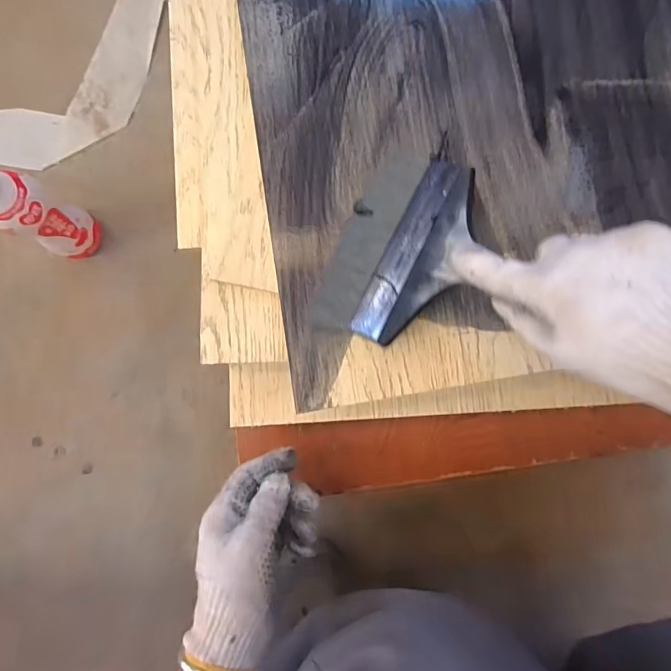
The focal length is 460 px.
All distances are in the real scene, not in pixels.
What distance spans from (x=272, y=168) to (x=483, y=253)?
195 mm

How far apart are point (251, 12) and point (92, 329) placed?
42.1cm

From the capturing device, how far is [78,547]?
0.568 metres

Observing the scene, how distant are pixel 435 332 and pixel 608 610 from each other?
484 mm

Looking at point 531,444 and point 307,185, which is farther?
point 531,444

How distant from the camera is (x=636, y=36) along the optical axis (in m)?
0.415

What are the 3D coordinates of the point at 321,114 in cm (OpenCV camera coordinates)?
(-1.2, -19.9, 39.5)

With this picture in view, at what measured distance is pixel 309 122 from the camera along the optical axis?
39.4cm

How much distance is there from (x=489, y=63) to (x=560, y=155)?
10.9 centimetres

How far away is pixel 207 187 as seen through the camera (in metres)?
0.405

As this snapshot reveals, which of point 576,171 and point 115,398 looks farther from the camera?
point 115,398

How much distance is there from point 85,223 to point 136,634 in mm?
488

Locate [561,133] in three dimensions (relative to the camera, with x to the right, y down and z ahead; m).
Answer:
(0.210, -0.189, 0.408)

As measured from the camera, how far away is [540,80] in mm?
410

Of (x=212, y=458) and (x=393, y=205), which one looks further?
(x=212, y=458)

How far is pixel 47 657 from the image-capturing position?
21.90 inches

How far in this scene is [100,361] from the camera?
1.945 feet

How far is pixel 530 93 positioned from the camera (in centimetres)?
40.8

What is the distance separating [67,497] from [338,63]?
0.575 metres

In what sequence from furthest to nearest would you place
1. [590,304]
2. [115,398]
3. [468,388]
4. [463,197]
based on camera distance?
[115,398]
[468,388]
[463,197]
[590,304]

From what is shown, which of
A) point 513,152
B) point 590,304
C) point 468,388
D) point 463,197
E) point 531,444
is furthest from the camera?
point 531,444

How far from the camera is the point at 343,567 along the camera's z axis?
581mm

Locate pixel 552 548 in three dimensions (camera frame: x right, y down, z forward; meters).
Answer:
(0.281, 0.271, 0.615)
